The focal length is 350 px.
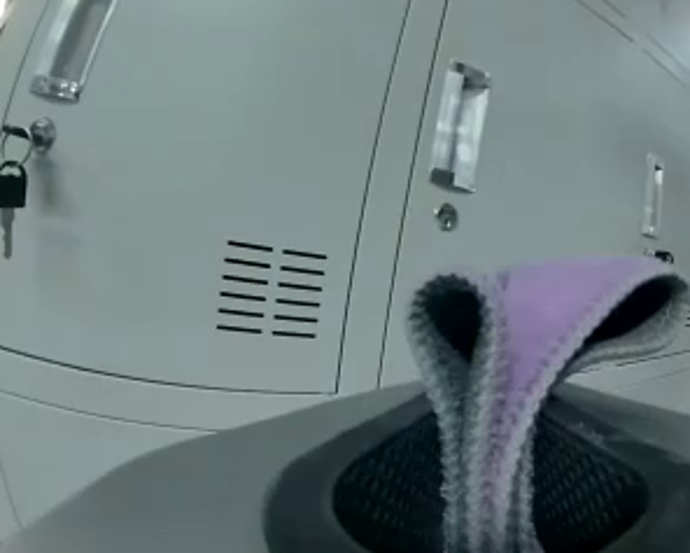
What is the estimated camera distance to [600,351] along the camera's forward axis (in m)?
0.08

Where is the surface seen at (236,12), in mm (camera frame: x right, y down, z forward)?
(-88, -174, 212)

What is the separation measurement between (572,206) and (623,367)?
0.752 ft

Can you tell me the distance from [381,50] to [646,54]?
1.239 feet

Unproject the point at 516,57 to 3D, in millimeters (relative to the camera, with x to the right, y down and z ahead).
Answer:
(144, -200, 251)

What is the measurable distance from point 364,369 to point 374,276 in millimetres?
72

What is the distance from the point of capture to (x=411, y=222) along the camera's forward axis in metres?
0.26

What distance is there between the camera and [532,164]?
273 mm

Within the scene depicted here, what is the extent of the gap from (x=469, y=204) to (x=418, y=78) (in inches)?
4.35

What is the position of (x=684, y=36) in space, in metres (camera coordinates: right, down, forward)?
(0.503, -0.372, 0.288)

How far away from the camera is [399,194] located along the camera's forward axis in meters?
0.26

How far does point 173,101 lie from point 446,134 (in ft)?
0.65

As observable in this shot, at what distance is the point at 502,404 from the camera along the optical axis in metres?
0.07

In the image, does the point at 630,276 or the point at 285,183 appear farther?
the point at 285,183

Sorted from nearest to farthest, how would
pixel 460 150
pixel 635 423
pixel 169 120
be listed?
pixel 635 423, pixel 169 120, pixel 460 150

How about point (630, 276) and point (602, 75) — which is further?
point (602, 75)

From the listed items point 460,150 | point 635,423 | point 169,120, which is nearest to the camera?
point 635,423

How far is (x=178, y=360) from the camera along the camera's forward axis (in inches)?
9.81

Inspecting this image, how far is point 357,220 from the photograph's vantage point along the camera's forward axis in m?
0.26

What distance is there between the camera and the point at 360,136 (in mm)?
244

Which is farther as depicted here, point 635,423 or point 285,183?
point 285,183

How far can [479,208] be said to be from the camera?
0.27 m

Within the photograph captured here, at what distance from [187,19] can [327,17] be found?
0.10 m
